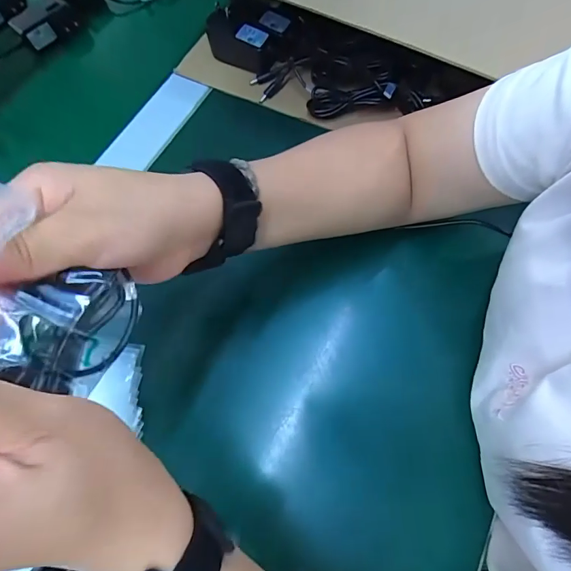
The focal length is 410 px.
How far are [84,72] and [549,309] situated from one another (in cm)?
63.3

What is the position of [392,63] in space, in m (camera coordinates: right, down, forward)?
(0.109, -0.223, 0.399)

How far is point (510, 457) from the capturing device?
0.215m

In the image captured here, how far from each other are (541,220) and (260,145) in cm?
30.5

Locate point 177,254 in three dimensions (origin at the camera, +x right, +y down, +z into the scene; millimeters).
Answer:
(-56, -17, 222)

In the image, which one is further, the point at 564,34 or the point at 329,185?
the point at 564,34

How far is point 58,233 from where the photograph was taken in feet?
0.579

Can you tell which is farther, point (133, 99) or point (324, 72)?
point (133, 99)

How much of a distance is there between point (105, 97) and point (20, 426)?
1.914ft

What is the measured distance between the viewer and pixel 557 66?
8.47 inches

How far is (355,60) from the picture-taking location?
406 millimetres

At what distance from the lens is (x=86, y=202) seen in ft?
0.602

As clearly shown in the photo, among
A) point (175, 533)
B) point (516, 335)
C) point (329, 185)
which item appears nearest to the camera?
point (175, 533)

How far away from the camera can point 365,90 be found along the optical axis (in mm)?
409

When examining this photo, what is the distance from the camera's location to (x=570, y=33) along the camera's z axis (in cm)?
61.6

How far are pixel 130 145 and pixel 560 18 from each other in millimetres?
664

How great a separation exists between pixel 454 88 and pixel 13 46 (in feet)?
1.705

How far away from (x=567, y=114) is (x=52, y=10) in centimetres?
57.5

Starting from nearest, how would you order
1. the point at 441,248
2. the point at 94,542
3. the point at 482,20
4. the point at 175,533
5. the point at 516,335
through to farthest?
the point at 94,542, the point at 175,533, the point at 516,335, the point at 441,248, the point at 482,20

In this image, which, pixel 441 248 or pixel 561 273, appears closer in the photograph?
pixel 561 273

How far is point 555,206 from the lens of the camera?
21.3cm

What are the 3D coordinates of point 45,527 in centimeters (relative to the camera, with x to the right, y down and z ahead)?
(-7.9, 8.0, 14.2)

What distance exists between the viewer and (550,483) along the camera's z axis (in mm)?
185
